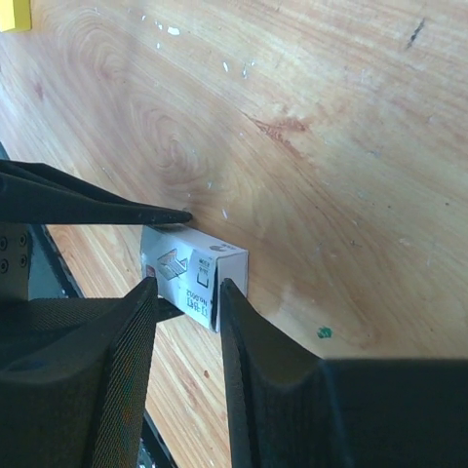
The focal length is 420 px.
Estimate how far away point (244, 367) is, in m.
0.075
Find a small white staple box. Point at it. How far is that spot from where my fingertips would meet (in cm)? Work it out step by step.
Where the fingertips would meet: at (188, 287), depth ≈ 14.9 cm
Small white staple box: at (189, 258), depth ≈ 16.1 cm
Ahead = object depth - fingertip depth = 16.1 - 14.9 = 1.2 cm
Right of the fingertips ≈ 0.0 cm
Down from the fingertips ≈ -0.9 cm
Straight-line distance = √(ahead² + right² + down²) = √(1.2² + 0.0² + (-0.9)²) = 1.5 cm
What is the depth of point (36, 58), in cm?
32.4
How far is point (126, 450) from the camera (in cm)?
9.2
